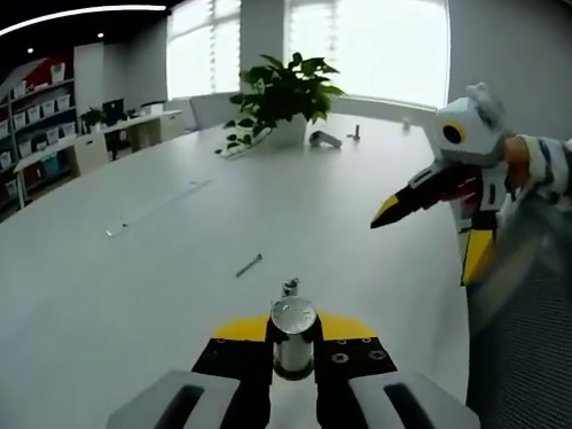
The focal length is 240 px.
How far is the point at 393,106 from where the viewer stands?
2029 millimetres

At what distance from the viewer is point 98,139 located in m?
1.968

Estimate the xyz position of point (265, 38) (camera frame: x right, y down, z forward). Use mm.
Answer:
(-248, -2055, 2279)

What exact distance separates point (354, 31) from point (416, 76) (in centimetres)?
77.9

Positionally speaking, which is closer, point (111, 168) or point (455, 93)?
point (111, 168)

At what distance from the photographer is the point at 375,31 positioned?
178.1cm

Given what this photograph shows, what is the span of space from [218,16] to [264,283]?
3748 mm

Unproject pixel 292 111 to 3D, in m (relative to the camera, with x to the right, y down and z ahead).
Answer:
(0.023, -0.348, 0.768)

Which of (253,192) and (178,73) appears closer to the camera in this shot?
(253,192)

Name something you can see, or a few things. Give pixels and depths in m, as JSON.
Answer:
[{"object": "short silver metal pin", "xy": [291, 334], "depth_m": 0.092}]

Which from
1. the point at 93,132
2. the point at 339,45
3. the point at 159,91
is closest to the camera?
the point at 339,45

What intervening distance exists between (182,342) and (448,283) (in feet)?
1.147

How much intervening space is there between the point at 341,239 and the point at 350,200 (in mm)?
144

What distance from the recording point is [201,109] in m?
1.281

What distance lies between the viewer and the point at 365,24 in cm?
178.8

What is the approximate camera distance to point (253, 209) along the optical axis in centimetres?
46.5

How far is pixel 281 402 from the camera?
16.7cm

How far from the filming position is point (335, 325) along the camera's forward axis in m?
0.097
